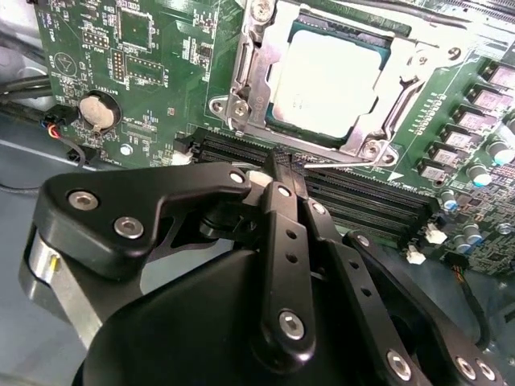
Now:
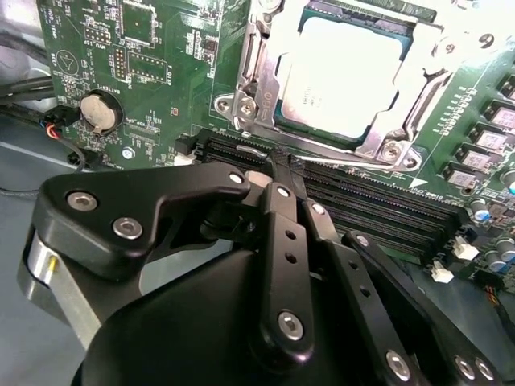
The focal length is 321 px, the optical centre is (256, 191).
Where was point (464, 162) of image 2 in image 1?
[435, 159]
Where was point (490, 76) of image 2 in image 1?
[457, 84]
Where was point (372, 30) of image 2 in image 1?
[354, 42]
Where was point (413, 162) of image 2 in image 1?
[391, 158]
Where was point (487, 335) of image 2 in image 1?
[452, 308]
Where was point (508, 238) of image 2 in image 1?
[473, 224]
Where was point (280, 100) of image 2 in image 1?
[271, 104]
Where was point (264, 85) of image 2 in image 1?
[256, 90]
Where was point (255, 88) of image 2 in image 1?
[248, 91]
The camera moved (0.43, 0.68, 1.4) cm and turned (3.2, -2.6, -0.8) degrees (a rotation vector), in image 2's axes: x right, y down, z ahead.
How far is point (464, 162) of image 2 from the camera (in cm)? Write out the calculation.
Match in image 1: (435, 159)
Lens distortion: small
Without the rotation = (435, 159) rotated by (-3.2, 2.6, 0.8) degrees = (454, 179)
Parallax in y = 179 - 162 = 17 px
Pixels from centre = 179 - 191 = -12 px
Depth = (focal length * move down - pixels from centre * move ahead) / parallax = (321 * 0.68 - (-12) * 1.4) / 17 = (218.28 - (-16.8)) / 17 = 235.08 / 17 = 13.8 cm
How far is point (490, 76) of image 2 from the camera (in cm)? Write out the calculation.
Match in image 1: (457, 84)
Lens distortion: small
Without the rotation = (457, 84) rotated by (-3.2, 2.6, 0.8) degrees = (476, 104)
Parallax in y = 104 - 76 = 28 px
Pixels from centre = 104 - 191 = -87 px
Depth = (focal length * move down - pixels from centre * move ahead) / parallax = (321 * 0.68 - (-87) * 1.4) / 28 = (218.28 - (-121.8)) / 28 = 340.08 / 28 = 12.1 cm
